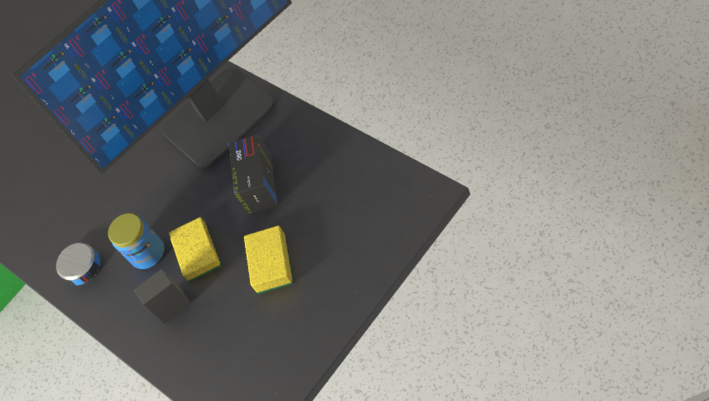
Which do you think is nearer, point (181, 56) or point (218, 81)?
point (181, 56)

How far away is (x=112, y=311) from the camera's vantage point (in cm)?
199.5

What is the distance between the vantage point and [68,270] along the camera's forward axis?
2.029 metres

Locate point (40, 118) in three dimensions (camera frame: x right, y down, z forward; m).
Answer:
(-0.726, -0.190, 2.312)

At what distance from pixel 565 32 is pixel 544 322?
3.237 feet

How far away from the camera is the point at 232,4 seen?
79.14 inches

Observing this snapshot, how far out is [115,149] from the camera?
2011 millimetres

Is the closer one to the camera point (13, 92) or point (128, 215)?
point (128, 215)

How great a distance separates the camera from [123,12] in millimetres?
1833

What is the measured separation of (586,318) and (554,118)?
2.163 ft

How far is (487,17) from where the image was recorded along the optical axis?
128.95 inches

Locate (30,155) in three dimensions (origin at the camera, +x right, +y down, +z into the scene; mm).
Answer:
(-733, -101, 2261)

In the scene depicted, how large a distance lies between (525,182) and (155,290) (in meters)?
1.385

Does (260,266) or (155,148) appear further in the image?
(155,148)

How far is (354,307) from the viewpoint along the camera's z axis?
1.862 metres

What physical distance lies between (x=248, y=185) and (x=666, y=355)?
4.120ft

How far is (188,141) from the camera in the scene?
2150 millimetres
